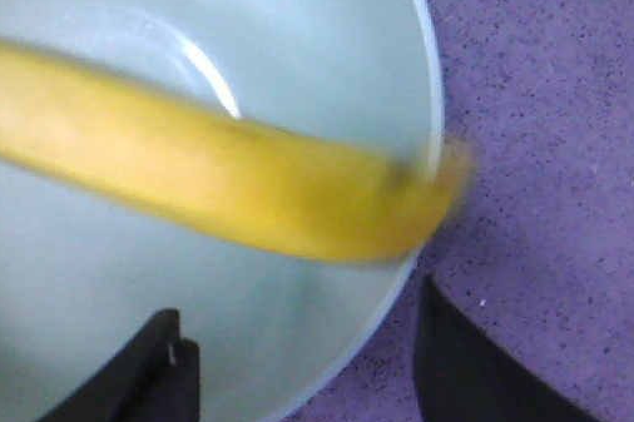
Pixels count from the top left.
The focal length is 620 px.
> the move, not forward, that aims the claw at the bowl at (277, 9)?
left: 0.9 cm, then up: 5.0 cm
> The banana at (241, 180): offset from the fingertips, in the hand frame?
left: 1.9 cm, then up: 0.5 cm, then forward: 7.9 cm
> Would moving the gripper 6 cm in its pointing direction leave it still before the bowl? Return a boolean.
true
